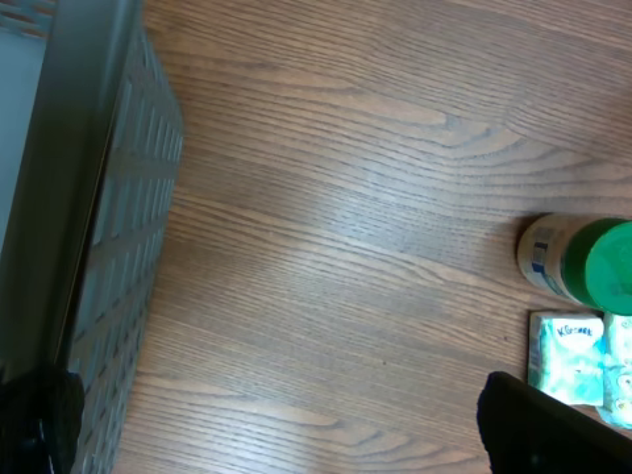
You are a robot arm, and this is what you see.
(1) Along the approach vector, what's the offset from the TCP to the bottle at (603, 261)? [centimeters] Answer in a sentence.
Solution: Along the gripper's pointing direction, the bottle at (603, 261) lies ahead of the fingertips by 17.9 cm.
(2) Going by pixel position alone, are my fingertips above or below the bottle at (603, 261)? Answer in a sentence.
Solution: In the image, the fingertips are below the bottle at (603, 261).
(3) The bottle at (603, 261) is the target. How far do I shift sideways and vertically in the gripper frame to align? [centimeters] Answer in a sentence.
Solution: The sideways and vertical offset from the gripper's axis to the bottle at (603, 261) is 22.2 cm to the right and 6.8 cm down.
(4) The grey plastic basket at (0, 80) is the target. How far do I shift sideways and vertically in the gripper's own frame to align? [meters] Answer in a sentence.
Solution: The sideways and vertical offset from the gripper's axis to the grey plastic basket at (0, 80) is 0.226 m to the left and 0.035 m up.
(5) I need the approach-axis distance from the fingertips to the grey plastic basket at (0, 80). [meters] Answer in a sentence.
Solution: The approach-axis offset between the TCP and the grey plastic basket at (0, 80) is 0.297 m.
